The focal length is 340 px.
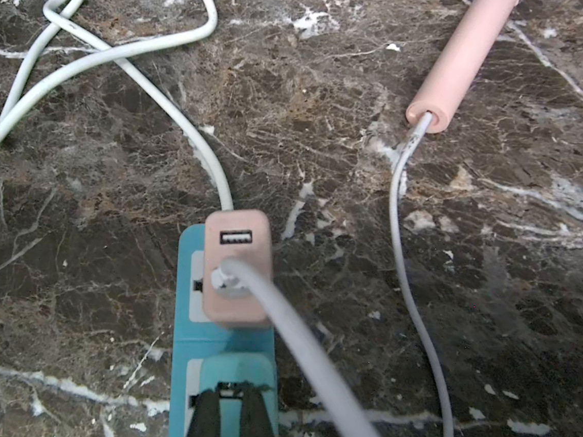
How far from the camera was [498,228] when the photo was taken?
0.725 feet

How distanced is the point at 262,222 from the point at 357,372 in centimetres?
10.3

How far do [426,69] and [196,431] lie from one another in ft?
0.835

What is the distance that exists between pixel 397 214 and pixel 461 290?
0.050 meters

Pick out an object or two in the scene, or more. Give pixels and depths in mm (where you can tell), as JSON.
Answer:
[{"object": "pink USB adapter", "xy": [238, 306], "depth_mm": 122}, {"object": "pink electric toothbrush", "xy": [468, 37], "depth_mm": 240}, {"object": "thin grey cable", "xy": [396, 224]}, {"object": "teal adapter", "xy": [234, 369], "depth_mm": 122}, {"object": "teal power strip", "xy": [186, 362], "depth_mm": 157}]

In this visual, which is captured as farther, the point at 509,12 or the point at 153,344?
the point at 509,12

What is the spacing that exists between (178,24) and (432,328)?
0.265 metres

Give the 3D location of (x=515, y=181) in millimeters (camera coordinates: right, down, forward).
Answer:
(128, -21, 231)

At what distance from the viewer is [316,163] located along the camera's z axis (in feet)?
0.750

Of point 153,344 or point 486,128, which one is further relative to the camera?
point 486,128

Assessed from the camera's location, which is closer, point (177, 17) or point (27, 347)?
point (27, 347)

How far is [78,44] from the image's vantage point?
25.3cm

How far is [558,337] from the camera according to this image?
0.668ft

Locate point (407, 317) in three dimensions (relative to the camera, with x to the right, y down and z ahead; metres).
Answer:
(0.059, 0.049, 0.202)

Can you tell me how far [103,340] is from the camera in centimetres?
18.5

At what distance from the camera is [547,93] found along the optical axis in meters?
0.253

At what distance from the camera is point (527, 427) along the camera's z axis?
0.621ft

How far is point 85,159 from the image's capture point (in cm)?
22.0
